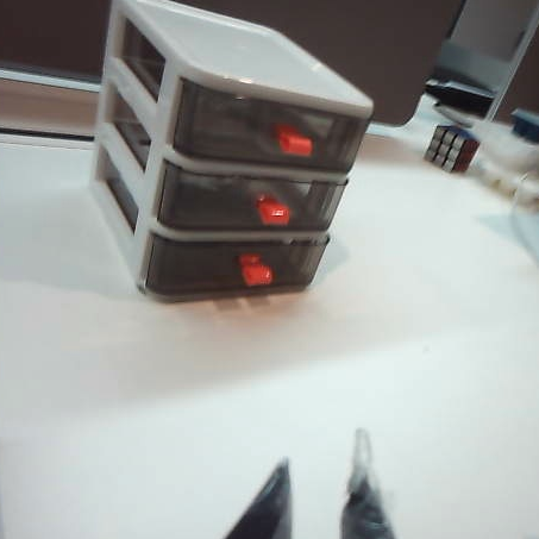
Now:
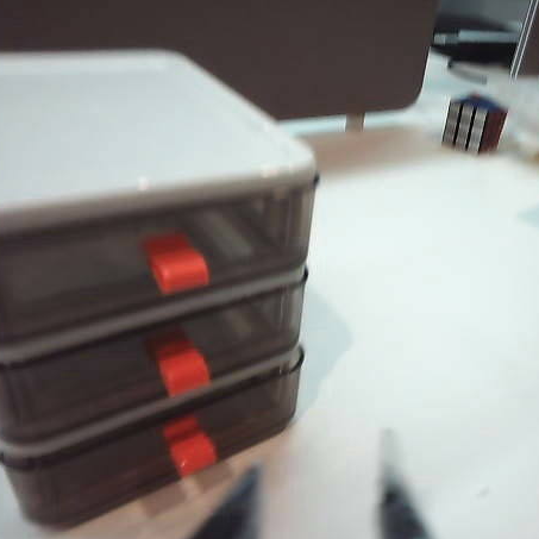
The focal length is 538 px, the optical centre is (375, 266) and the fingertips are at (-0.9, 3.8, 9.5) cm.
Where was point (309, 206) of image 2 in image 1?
[361, 134]
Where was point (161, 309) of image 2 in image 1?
[268, 169]
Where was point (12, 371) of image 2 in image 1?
[183, 174]
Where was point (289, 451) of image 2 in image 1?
[305, 302]
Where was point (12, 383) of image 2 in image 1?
[178, 182]
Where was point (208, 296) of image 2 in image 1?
[295, 171]
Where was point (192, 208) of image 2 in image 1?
[306, 112]
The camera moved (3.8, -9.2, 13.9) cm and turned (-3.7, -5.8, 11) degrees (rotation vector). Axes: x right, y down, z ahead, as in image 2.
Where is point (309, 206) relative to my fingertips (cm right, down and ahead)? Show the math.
Match in image 1: (361, 134)
Lens distortion: small
Without the rotation = (361, 134) rotated by (3.7, 5.8, -11) degrees = (387, 97)
Disparity in y = 97 - 206 = -109 px
Pixels from centre = 97 - 266 = -169 px
Depth = (focal length * move down - pixels from centre * move ahead) / disparity = (538 * (-9.2) - (-169) * 13.9) / (-109) = (-4949.6 - (-2349.1)) / (-109) = -2600.5 / (-109) = 23.9 cm
Right of the camera = (x - centre x) * depth / focal length = (309 - 375) * 23.9 / 538 = -2.9 cm
Down from the camera = (y - centre y) * depth / focal length = (206 - 266) * 23.9 / 538 = -2.7 cm
Offset = (right, down, depth) - fingertips = (-2.9, -2.7, 23.9) - (-0.9, 3.8, 9.5) = (-2.0, -6.5, 14.4) cm
Would the fingertips close on that exact spot? no
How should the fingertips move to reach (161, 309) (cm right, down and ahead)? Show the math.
Match in image 1: (268, 169)
Lens distortion: small
Without the rotation = (268, 169) rotated by (3.7, 5.8, -11) degrees = (303, 152)
Disparity in y = 152 - 309 = -157 px
Pixels from centre = 152 - 266 = -114 px
Depth = (focal length * move down - pixels from centre * move ahead) / disparity = (538 * (-9.2) - (-114) * 13.9) / (-157) = (-4949.6 - (-1584.6)) / (-157) = -3365 / (-157) = 21.4 cm
Right of the camera = (x - centre x) * depth / focal length = (161 - 375) * 21.4 / 538 = -8.5 cm
Down from the camera = (y - centre y) * depth / focal length = (309 - 266) * 21.4 / 538 = 1.7 cm
Offset = (right, down, depth) - fingertips = (-8.5, 1.7, 21.4) - (-0.9, 3.8, 9.5) = (-7.6, -2.1, 11.9) cm
Would the fingertips close on that exact spot? no
